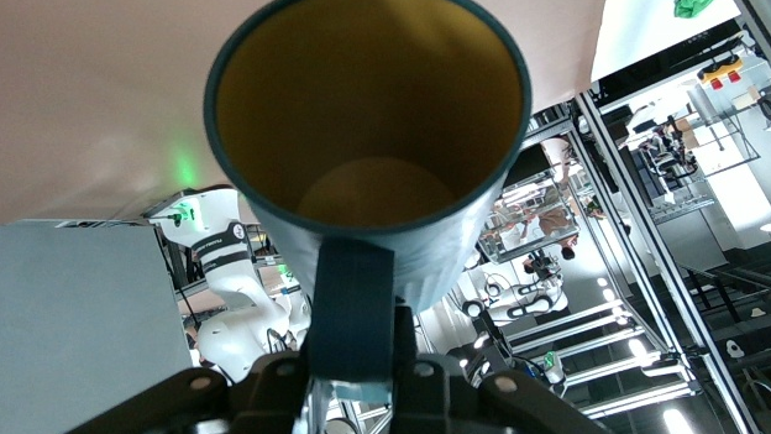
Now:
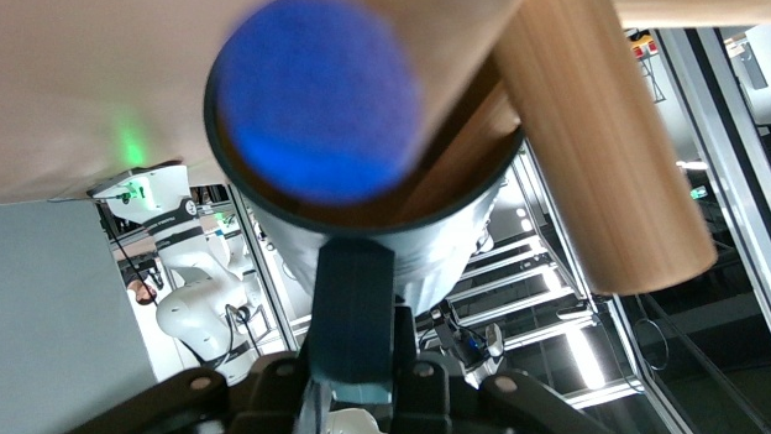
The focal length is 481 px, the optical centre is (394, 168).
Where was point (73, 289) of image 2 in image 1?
[134, 327]
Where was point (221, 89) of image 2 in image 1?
moved
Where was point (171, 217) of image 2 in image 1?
[218, 239]
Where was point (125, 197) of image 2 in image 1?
[176, 218]
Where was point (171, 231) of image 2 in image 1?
[217, 254]
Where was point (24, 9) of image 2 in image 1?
out of view
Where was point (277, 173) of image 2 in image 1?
moved
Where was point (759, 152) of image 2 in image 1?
out of view
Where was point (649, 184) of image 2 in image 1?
out of view
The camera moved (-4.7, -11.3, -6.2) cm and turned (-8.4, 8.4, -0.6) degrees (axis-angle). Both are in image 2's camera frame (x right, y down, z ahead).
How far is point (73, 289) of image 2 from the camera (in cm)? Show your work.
Match in image 1: (134, 327)
Lens distortion: small
Without the rotation = (134, 327) rotated by (8.4, -8.4, 0.6) degrees = (45, 260)
Shift in y = 260 - 289 = -29 px
Pixels from centre = 260 - 168 = 92 px
Depth = (focal length * move down - pixels from centre * move ahead) / shift = (481 * (-11.3) - 92 * (-6.2)) / (-29) = (-5435.3 - (-570.4)) / (-29) = -4864.9 / (-29) = 167.8 cm
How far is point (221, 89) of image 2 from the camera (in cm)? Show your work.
Match in image 1: it moved, so can't triangulate
Estimated depth ≈ 11.3 cm
